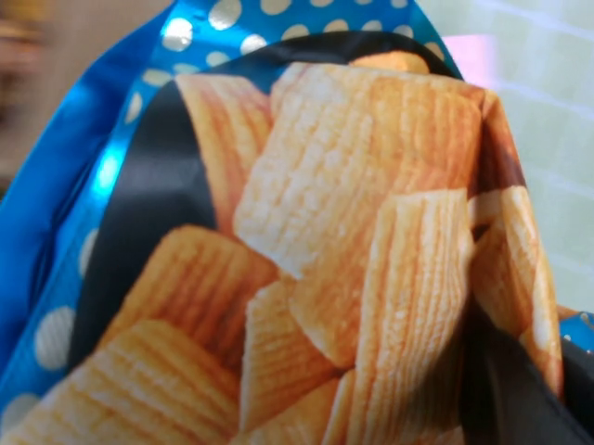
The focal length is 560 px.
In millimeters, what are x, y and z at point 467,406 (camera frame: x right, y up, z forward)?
(33, -34, 108)

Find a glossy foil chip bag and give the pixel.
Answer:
(279,241)

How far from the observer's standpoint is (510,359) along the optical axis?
0.094 metres

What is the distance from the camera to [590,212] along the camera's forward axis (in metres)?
0.409

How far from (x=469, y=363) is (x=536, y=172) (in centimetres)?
35.5

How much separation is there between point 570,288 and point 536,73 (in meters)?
0.163

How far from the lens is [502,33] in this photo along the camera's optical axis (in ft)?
1.437

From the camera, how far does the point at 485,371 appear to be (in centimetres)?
9.9

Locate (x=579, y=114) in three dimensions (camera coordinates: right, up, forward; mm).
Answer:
(211, 85, 417)

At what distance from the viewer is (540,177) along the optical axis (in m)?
0.422

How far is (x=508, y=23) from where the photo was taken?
43.7 cm

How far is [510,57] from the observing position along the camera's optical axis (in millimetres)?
434

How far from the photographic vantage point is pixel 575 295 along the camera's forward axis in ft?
1.339

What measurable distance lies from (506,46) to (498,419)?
414 millimetres

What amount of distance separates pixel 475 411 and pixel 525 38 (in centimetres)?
40.3
